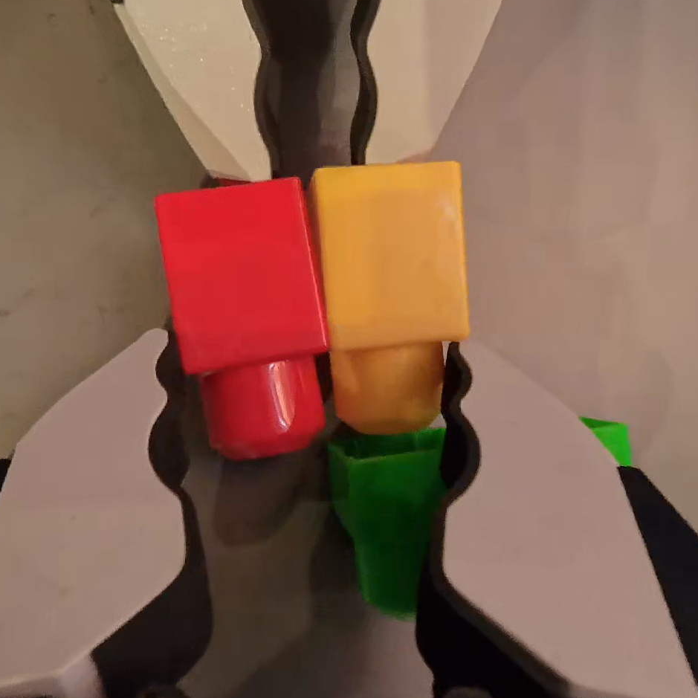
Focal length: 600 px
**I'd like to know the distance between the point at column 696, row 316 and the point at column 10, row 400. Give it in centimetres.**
18.7

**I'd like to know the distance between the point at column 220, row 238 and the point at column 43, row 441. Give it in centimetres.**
5.5

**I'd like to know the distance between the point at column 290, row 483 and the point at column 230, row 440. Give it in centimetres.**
3.3

